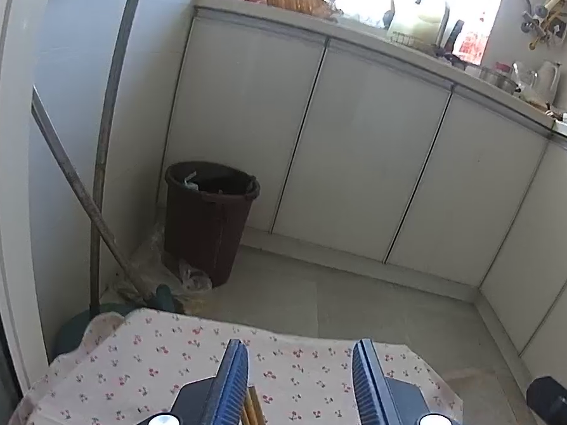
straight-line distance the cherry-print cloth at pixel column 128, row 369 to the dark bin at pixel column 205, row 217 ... 55 centimetres.
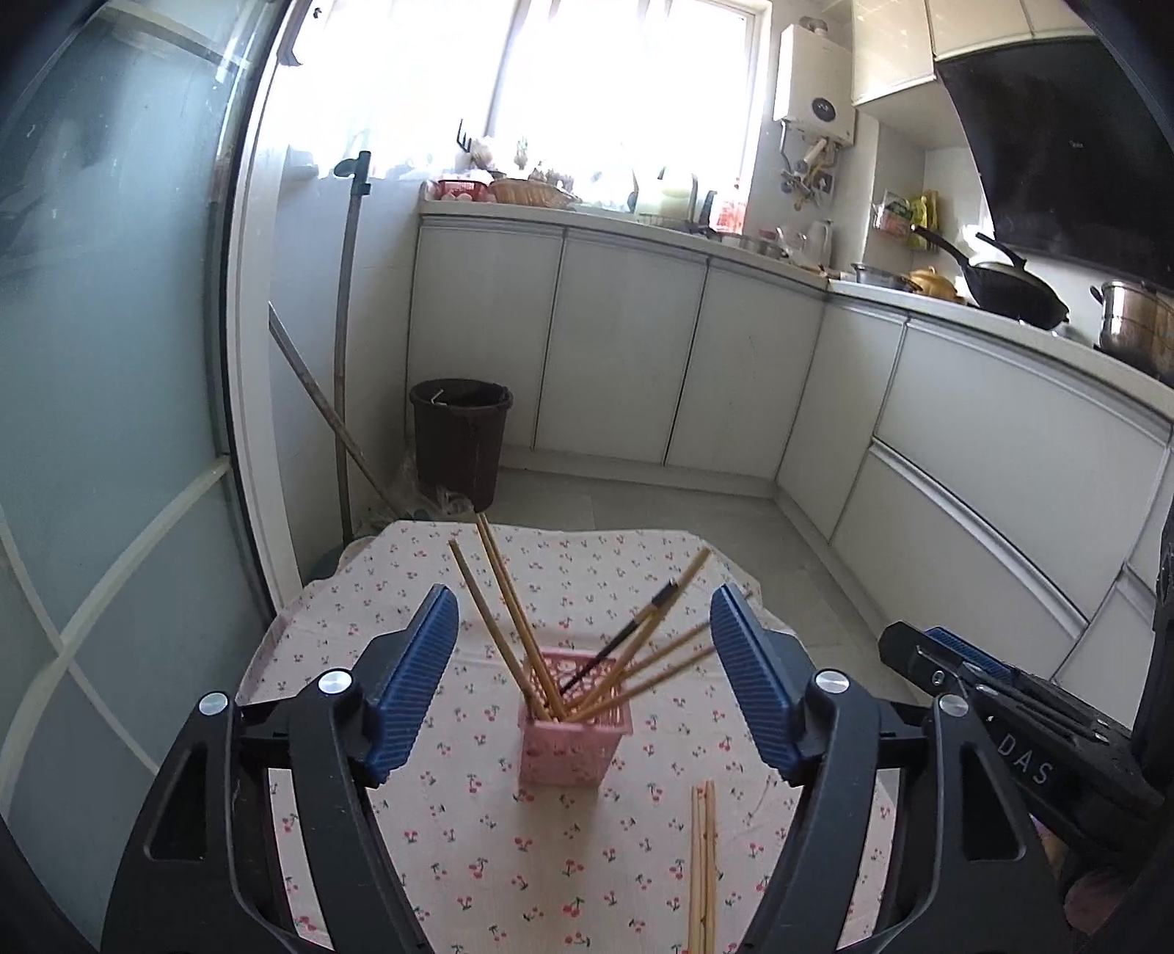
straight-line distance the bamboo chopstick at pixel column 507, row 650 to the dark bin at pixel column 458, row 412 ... 79 centimetres.
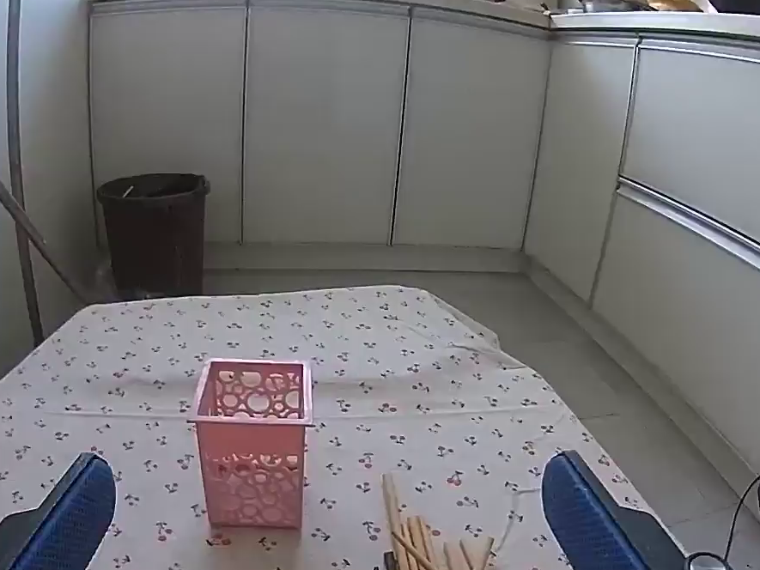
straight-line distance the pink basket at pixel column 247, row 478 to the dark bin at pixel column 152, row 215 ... 83 centimetres.
